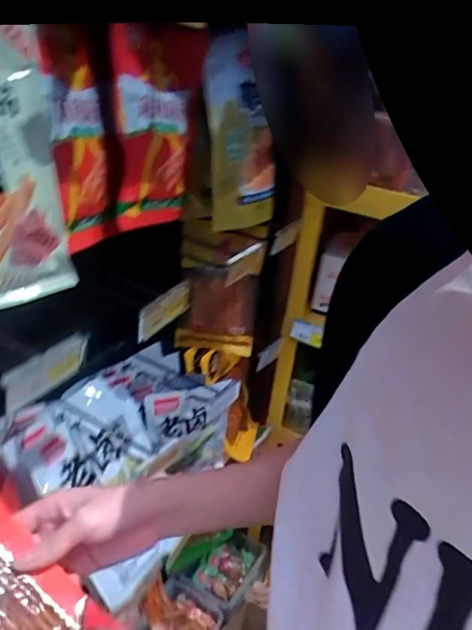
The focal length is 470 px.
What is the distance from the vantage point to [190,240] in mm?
811

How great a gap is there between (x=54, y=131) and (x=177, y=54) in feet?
0.765

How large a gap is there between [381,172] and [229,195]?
0.952 feet

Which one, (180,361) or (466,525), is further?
(180,361)

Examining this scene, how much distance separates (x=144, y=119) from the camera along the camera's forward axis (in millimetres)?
604

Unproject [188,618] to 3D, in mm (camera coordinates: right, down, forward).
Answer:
(-117, 744, 1159)

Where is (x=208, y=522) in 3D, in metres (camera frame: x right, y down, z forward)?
(-0.025, 0.191, 0.436)

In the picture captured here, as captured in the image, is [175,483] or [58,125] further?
[58,125]

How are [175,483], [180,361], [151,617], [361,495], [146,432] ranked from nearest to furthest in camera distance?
[361,495] < [175,483] < [146,432] < [180,361] < [151,617]

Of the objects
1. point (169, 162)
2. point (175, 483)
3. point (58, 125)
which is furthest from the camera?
point (169, 162)

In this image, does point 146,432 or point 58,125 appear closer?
point 58,125

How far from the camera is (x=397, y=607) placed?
0.263 metres

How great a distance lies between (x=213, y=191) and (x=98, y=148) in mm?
196

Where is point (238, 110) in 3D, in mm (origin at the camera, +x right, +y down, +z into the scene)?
(4, -301, 695)

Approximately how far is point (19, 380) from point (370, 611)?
307 millimetres

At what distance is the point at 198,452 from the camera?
913 mm

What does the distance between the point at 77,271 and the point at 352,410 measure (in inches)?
14.46

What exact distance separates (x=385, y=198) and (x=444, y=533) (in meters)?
0.684

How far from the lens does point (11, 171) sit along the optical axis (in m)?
0.429

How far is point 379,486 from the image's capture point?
27.0 centimetres

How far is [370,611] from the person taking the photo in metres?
0.278

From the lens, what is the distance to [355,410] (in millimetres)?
290

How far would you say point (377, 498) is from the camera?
0.892ft
